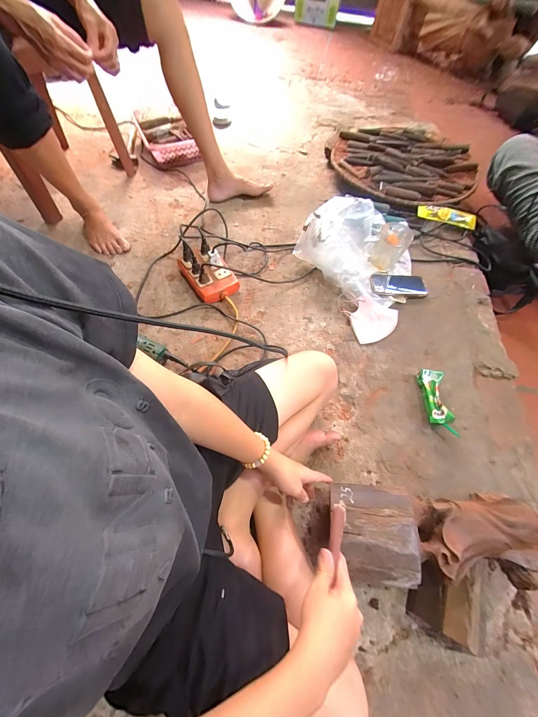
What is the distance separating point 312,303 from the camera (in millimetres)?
711

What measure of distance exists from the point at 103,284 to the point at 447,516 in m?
0.508

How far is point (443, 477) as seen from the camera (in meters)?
0.505

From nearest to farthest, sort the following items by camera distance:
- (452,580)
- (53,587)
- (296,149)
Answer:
(53,587) < (452,580) < (296,149)

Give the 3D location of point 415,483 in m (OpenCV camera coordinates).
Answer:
(0.276, 0.234, 0.504)

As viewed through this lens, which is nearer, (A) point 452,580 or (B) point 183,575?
(B) point 183,575

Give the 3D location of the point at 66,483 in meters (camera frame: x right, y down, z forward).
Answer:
(-0.099, 0.061, 0.131)

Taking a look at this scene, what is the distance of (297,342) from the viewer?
659 millimetres

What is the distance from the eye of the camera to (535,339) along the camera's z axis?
2.379 ft

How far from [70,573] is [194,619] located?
0.252 m

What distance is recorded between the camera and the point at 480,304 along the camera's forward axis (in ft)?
2.206

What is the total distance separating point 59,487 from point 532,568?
529 mm

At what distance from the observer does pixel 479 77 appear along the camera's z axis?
132.9cm

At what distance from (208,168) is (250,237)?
260 millimetres

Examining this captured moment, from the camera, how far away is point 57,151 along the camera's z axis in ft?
1.918

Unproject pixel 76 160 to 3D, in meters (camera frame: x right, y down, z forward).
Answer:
(-0.666, -0.687, 0.930)

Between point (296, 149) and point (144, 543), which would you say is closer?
point (144, 543)

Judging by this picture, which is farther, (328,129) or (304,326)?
(328,129)

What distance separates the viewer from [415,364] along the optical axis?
61.6cm

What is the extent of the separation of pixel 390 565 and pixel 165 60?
1096mm

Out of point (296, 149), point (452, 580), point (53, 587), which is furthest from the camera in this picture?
point (296, 149)

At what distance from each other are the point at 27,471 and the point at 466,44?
2.207 metres

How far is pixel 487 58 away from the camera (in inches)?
51.01
